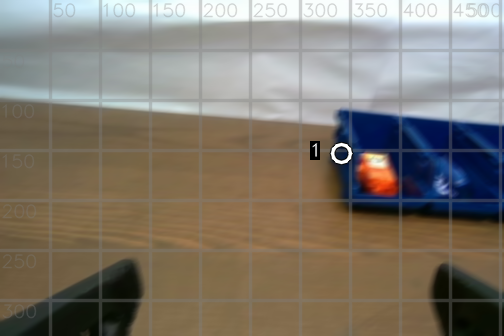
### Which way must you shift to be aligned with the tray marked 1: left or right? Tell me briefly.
Easy: right.

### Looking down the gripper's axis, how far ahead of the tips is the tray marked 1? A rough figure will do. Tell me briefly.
Still 0.35 meters.

